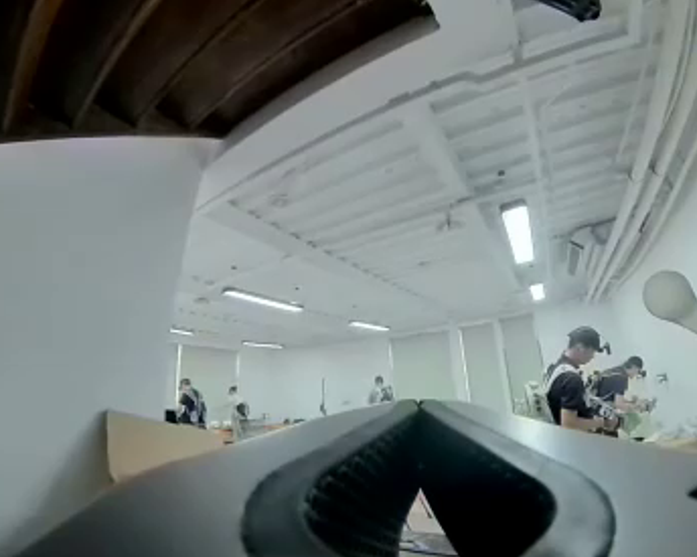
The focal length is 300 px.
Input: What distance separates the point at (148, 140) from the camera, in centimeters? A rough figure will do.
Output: approx. 126 cm
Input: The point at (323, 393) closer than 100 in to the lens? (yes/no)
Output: no
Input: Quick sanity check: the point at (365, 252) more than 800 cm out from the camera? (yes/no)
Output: no
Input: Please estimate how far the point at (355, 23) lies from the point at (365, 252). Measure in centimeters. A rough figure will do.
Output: approx. 234 cm
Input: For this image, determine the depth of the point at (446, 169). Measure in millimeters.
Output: approx. 1617 mm
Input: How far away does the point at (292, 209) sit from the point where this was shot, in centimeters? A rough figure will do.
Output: approx. 242 cm
